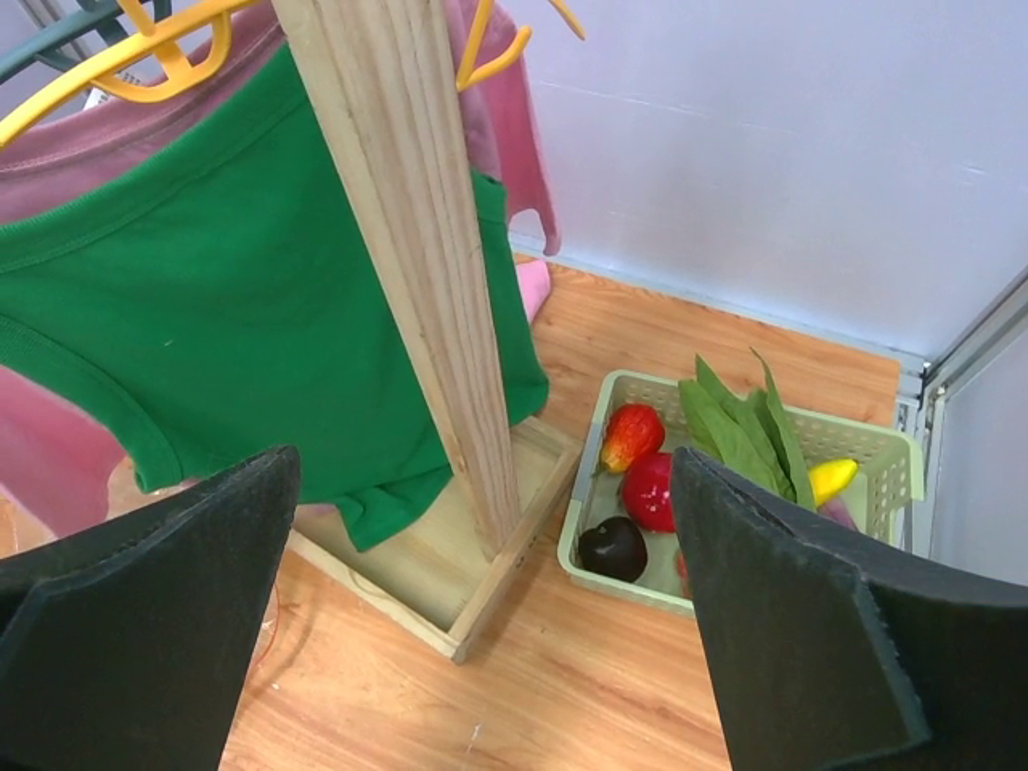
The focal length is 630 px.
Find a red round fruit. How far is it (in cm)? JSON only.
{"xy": [648, 477], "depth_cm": 58.9}
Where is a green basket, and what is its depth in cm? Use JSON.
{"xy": [890, 477], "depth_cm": 59.1}
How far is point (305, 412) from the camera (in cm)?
45.1
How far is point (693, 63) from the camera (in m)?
0.562
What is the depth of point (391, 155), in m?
0.196
